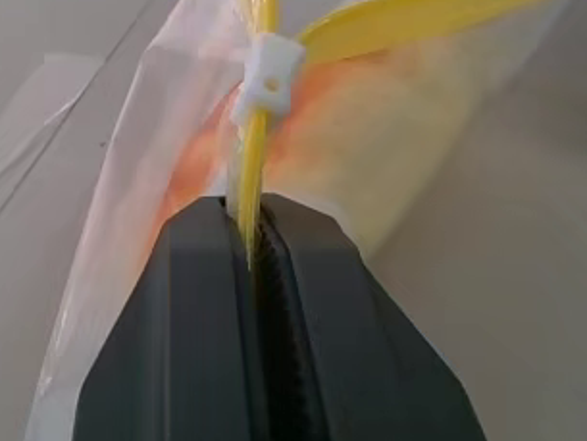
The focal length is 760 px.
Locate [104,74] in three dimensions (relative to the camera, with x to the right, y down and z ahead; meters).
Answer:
(-0.075, -0.058, 0.297)

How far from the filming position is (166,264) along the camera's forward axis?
0.247 feet

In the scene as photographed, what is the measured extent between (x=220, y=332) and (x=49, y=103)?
24.7 cm

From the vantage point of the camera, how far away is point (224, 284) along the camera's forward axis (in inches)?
2.91

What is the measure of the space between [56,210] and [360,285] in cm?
19.9

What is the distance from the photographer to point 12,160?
10.82 inches

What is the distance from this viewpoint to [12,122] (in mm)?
289

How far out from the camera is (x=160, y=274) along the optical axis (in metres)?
0.075

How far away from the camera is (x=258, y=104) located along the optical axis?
9.4 cm

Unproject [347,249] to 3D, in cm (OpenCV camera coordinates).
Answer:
(0.5, 0.3, 8.0)

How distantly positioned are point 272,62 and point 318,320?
0.038m

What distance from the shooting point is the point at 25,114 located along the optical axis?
291mm

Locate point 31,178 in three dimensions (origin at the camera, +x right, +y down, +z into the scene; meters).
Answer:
(-0.095, -0.015, 0.266)

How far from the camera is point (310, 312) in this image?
71 millimetres

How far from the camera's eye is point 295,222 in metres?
0.084
